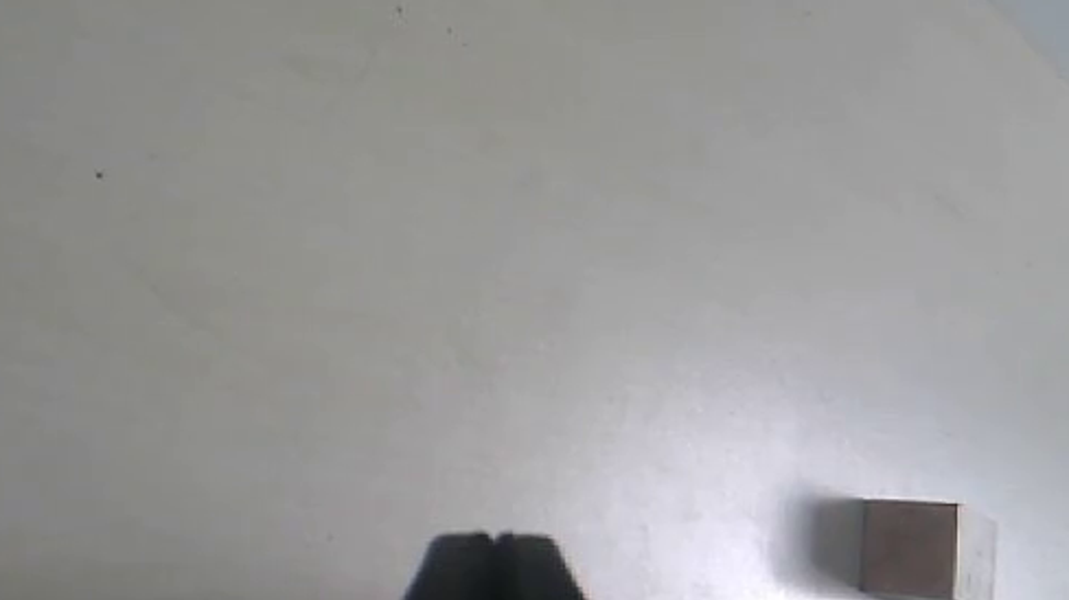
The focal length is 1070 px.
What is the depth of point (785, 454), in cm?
41.9
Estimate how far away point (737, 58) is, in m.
0.418
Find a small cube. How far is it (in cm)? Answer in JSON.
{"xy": [929, 550], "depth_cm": 43.8}
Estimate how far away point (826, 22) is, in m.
0.478
